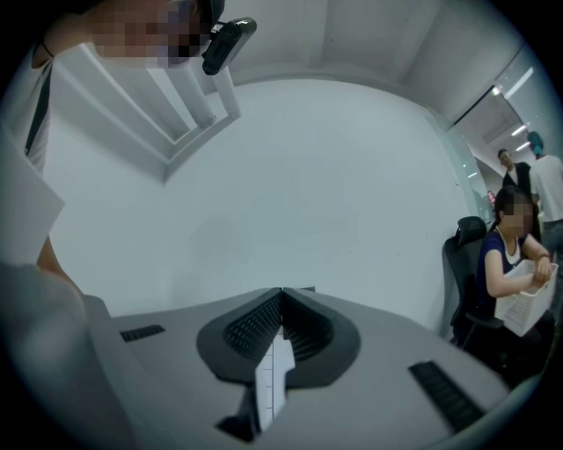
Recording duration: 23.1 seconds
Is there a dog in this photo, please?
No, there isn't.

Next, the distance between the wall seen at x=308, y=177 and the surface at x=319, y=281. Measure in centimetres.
47.2 cm

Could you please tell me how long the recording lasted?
It lasted 23.1 seconds.

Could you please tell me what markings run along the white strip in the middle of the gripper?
Evenly spaced short lines.

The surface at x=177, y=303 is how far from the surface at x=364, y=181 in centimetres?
114.1 cm

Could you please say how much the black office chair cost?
Sorry, the photo can't tell me that.

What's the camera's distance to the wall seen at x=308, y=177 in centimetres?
60.4 cm

